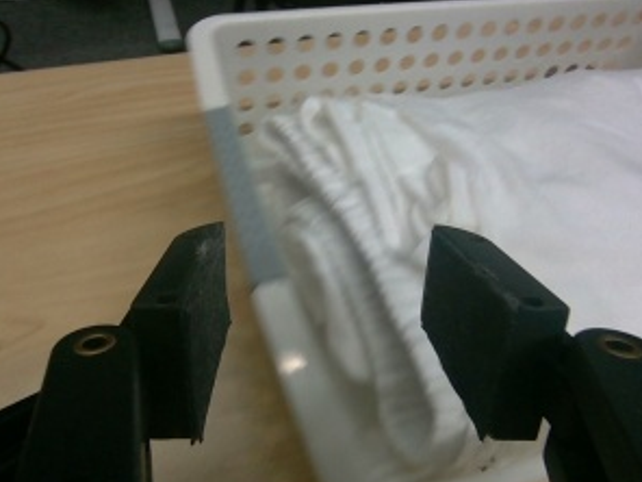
Question: Where along the depth axis is the folded white cloth at pixel (x=584, y=205), counting from the camera?
Answer: About 0.197 m

Question: How far off is the folded white cloth at pixel (x=584, y=205) from the point at (x=252, y=100)?
Answer: About 0.160 m

Question: What distance is the point at (x=259, y=274) from the camera at?
Answer: About 0.133 m

Question: What's the distance from my viewpoint to the basket at pixel (x=495, y=37)?
Answer: About 0.276 m

Question: Tell me how far into the scene the point at (x=59, y=372) sits, measured from the camera.
Answer: About 0.059 m

Question: What is the depth value of the point at (x=7, y=352)?
Answer: About 0.186 m

